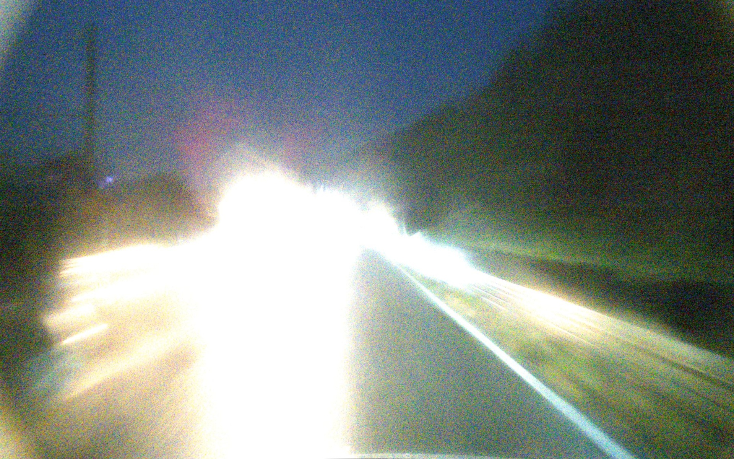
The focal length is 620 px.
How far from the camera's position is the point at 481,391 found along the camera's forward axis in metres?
6.03

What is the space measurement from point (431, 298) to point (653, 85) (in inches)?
466

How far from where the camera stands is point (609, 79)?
2144cm

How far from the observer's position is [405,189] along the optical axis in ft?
258

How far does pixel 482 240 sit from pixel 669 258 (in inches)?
594

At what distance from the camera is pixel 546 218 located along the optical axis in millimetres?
21084

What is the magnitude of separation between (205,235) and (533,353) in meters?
24.2

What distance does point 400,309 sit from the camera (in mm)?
11948

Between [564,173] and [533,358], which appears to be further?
[564,173]

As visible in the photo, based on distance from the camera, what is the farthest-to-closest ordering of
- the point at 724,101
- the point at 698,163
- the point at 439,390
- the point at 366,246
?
1. the point at 366,246
2. the point at 698,163
3. the point at 724,101
4. the point at 439,390

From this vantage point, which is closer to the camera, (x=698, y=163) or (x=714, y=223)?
(x=714, y=223)

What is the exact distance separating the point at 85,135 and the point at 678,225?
21396mm

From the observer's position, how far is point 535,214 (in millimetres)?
23486

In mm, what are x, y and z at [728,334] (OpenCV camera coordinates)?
(3956, 1156, 6874)

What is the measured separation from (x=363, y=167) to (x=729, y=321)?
72078 mm

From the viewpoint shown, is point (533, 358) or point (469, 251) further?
point (469, 251)

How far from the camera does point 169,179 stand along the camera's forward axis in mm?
23926

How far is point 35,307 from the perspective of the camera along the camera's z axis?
183 inches

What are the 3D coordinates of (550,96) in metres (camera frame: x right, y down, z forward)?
(8.72, -6.06, 30.35)

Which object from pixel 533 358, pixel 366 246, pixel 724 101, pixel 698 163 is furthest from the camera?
pixel 366 246

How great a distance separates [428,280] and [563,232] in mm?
3992

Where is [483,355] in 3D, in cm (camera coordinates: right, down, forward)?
(133, 150, 746)

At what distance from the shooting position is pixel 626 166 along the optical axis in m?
17.2
